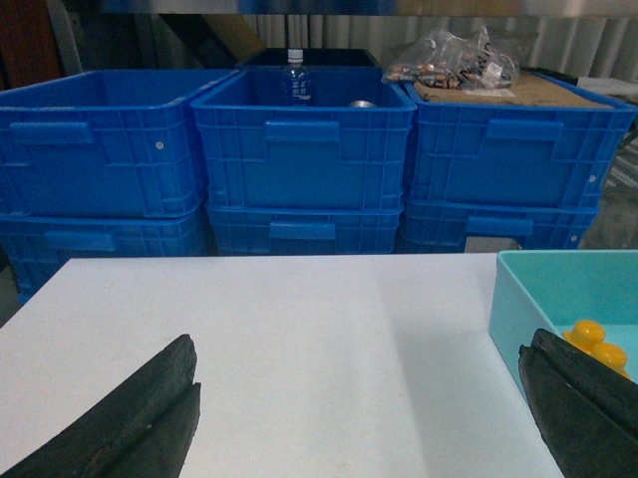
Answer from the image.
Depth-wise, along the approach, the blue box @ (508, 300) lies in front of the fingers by 243mm.
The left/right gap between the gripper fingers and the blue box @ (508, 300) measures 171mm to the right.
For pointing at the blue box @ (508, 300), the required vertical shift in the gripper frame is down.
